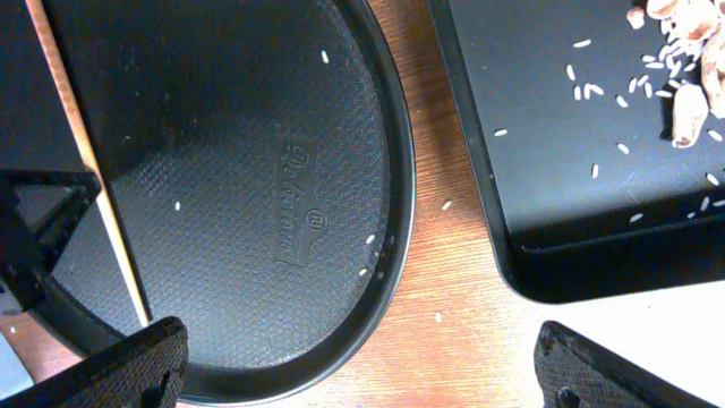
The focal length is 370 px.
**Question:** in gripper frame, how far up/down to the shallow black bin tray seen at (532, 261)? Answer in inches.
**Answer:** down 1.6

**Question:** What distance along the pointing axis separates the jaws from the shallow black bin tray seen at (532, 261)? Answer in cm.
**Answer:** 9.9

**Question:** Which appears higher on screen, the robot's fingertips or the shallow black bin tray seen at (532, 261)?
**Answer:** the shallow black bin tray seen at (532, 261)

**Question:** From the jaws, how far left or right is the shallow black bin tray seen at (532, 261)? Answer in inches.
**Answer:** right 3.7

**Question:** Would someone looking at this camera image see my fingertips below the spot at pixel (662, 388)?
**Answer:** no

